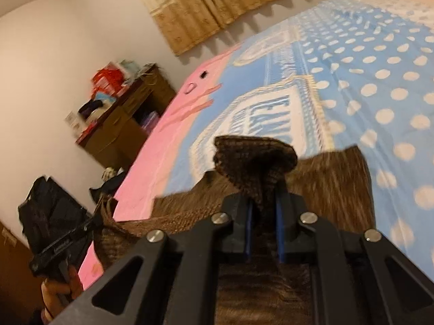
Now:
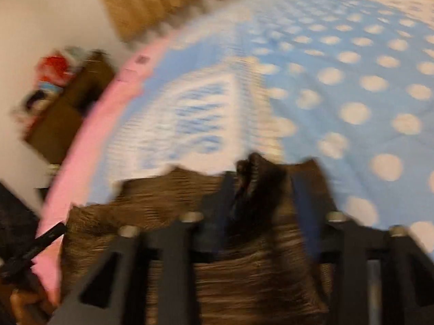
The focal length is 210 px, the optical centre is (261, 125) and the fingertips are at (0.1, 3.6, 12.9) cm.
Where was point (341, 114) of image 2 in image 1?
[375, 118]
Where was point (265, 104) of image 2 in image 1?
[322, 112]
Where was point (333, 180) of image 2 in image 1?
[369, 160]
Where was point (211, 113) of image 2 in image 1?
[281, 119]
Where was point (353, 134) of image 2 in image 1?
[383, 131]
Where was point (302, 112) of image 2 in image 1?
[349, 117]
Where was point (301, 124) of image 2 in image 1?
[348, 125]
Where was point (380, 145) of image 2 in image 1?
[400, 137]
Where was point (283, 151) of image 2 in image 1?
[336, 144]
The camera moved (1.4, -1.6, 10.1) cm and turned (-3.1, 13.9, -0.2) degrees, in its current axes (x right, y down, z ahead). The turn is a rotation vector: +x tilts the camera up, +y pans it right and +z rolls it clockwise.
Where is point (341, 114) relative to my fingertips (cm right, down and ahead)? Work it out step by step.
Match in image 1: (375, 118)
Lens distortion: too large to triangulate
Depth ≈ 21.2 cm
Right of the camera ≈ 8.5 cm
Down from the camera ≈ -1.1 cm
Offset = (right, down, depth) − fingertips = (8.5, -1.1, 21.2) − (0.1, 3.6, 12.9) = (8.4, -4.7, 8.3) cm
Is that point where the fingertips would close? no
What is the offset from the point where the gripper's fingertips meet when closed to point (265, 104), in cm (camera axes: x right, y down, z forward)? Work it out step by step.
Match in image 1: (322, 112)
Lens distortion: small
With the camera's turn undone = (322, 112) rotated by (3.1, -13.9, 0.2) degrees = (270, 101)
Disparity in x = 270 − 265 = 5 px, too small to triangulate
Depth ≈ 26.7 cm
Right of the camera = (x − centre x) × depth ÷ focal length = (265 − 261) × 26.7 ÷ 210 = 0.5 cm
Down from the camera = (y − centre y) × depth ÷ focal length = (104 − 125) × 26.7 ÷ 210 = -2.7 cm
Offset = (right, down, depth) − fingertips = (0.5, -2.7, 26.7) − (0.1, 3.6, 12.9) = (0.4, -6.3, 13.8) cm
Is that point where the fingertips would close? no
